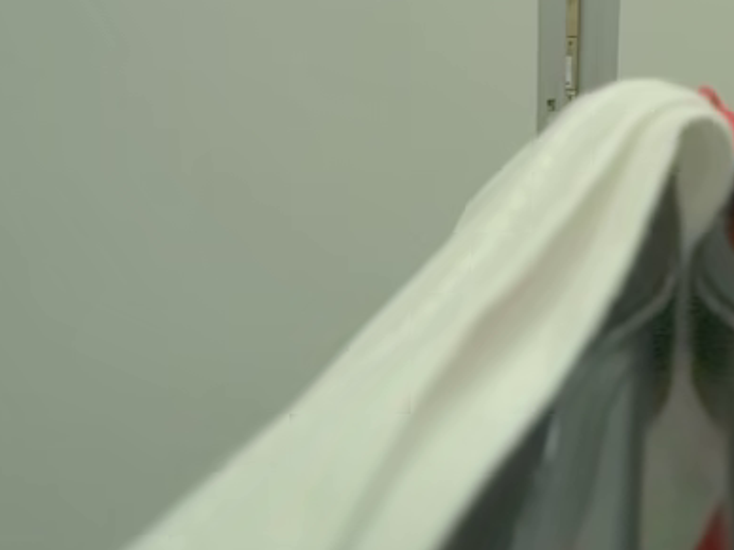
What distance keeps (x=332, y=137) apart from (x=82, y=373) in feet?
0.822

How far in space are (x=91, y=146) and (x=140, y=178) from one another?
4.1cm

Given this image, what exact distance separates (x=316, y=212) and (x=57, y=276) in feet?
0.616

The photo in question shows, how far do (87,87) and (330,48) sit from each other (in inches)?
6.82

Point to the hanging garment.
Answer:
[502,337]

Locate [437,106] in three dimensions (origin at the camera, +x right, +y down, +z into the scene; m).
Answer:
(0.058, -0.144, 0.814)

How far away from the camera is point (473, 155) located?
0.838 meters

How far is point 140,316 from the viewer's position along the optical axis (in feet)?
2.623

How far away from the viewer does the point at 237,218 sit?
79.4 cm

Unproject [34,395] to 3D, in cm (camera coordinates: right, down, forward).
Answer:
(-23.1, 8.2, 79.6)

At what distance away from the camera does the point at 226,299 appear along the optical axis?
815 millimetres

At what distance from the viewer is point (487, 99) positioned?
824mm

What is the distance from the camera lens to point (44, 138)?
734 mm

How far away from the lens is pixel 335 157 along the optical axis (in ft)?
2.633

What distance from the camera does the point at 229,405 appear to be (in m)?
0.847
